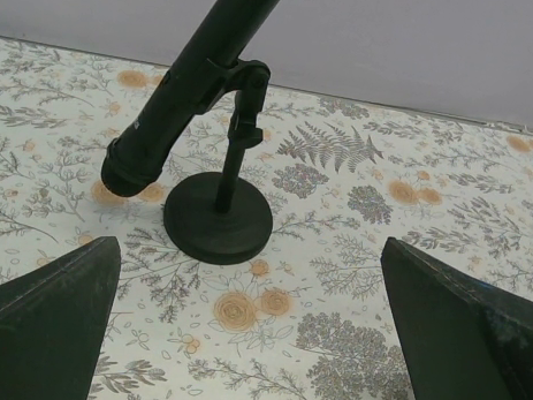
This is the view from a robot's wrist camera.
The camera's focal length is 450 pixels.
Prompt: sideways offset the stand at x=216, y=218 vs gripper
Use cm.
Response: 4 centimetres to the left

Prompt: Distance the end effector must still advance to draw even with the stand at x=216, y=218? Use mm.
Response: about 193 millimetres

